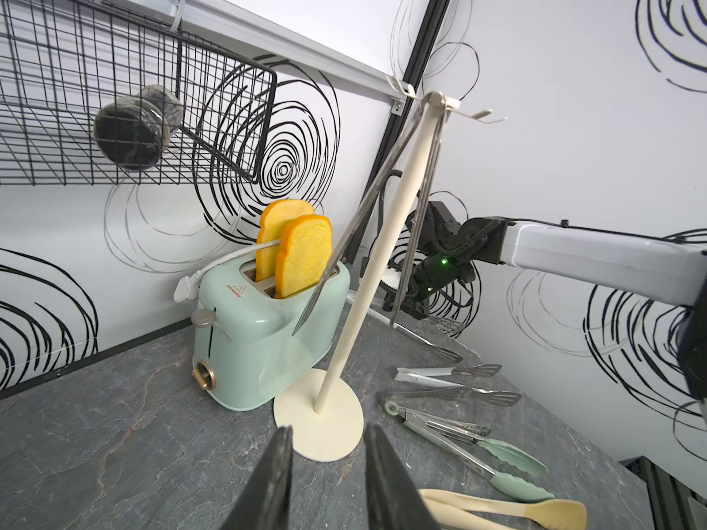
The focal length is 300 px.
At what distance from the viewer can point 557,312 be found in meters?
0.640

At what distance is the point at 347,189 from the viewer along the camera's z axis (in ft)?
2.418

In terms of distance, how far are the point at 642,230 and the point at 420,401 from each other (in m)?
0.460

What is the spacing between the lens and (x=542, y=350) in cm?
67.1

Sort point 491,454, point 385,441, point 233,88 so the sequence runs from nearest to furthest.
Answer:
point 385,441 < point 233,88 < point 491,454

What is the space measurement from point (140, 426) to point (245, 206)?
34.1 cm

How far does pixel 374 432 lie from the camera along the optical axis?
8.8 cm

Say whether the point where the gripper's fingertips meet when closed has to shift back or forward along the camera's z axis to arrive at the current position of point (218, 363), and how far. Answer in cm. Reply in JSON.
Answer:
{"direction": "forward", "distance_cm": 25.6}

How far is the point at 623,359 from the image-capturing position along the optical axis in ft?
1.960

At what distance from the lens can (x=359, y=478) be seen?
38.8 centimetres

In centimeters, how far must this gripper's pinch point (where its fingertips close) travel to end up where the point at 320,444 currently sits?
35.8

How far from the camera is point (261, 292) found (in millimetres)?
364

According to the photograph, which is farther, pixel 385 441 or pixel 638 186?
pixel 638 186

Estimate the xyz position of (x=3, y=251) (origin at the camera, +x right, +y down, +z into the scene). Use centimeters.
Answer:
(-37.6, -1.4, 28.3)

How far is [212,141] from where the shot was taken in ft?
1.338

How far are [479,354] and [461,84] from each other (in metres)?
0.574

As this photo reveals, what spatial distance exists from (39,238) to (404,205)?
1.316 ft

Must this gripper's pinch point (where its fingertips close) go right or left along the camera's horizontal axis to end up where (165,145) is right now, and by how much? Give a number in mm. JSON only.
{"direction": "left", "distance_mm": 133}

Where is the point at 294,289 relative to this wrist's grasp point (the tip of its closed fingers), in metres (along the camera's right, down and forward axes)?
(-0.074, -0.019, 0.308)

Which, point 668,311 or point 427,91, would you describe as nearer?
point 668,311

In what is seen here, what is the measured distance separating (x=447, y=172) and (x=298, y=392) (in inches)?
21.55

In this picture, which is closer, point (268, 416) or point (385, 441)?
point (385, 441)

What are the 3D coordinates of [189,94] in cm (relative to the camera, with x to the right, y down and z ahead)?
(-20.6, -20.0, 35.4)

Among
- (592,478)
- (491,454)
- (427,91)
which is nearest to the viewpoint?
(491,454)

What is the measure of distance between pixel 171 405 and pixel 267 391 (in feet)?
0.417

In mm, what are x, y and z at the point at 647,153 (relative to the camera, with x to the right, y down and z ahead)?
(468, -167, 524)

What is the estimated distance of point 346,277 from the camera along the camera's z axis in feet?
1.519
